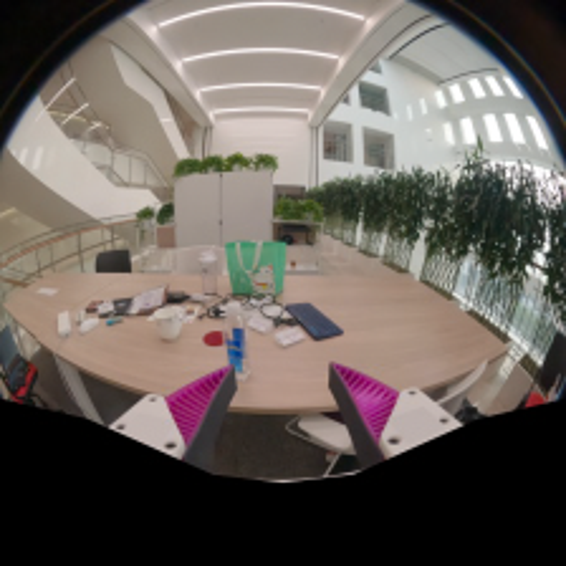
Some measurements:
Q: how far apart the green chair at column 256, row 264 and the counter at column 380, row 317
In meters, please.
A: 0.610
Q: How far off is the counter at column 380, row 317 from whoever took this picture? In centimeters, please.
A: 89.3
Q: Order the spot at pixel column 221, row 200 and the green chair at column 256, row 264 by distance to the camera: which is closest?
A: green chair at column 256, row 264
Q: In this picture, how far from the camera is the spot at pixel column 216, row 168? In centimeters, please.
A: 299.6
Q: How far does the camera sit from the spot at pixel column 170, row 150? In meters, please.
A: 4.832
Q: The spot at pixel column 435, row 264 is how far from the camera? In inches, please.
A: 90.1
